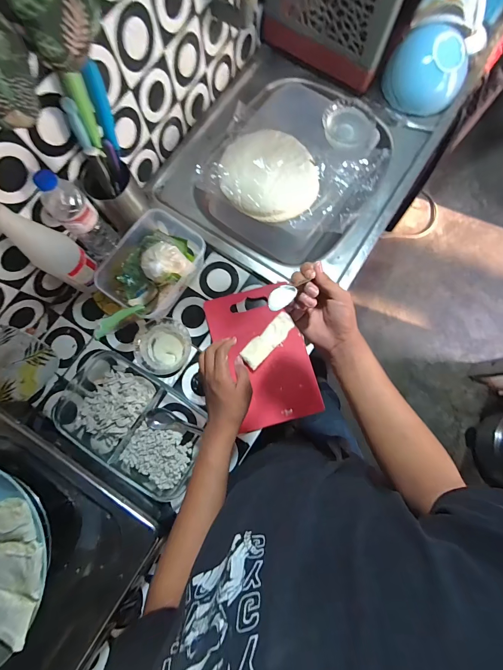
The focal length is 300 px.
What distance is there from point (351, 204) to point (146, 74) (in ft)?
1.44

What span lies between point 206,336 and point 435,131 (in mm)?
738

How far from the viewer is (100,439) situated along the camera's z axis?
1.982ft

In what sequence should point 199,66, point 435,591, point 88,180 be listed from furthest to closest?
point 199,66, point 88,180, point 435,591

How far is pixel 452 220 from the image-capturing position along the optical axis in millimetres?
1615

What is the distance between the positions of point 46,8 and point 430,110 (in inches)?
31.98

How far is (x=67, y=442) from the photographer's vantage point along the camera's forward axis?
0.57 metres

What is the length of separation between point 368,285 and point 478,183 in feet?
2.81

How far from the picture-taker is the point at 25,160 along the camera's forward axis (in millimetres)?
452

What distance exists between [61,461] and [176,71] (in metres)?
0.76

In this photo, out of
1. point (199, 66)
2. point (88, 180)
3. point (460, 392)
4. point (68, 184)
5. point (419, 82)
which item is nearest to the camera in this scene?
point (68, 184)

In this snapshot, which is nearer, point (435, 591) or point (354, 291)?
point (435, 591)

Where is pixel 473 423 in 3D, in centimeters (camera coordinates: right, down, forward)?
(104.3, 41.3, 142.1)

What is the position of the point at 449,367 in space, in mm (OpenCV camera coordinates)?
(952, 154, 1445)

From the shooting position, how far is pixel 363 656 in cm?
18.1

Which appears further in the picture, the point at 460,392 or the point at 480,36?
the point at 460,392

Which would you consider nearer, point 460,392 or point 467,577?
point 467,577

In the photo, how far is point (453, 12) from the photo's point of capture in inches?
26.05

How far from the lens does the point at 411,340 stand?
4.817 feet

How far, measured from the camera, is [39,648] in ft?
1.50

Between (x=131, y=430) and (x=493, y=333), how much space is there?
172.7cm

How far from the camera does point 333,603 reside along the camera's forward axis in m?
0.21

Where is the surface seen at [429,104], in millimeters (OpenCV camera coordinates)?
(434, -563, 720)
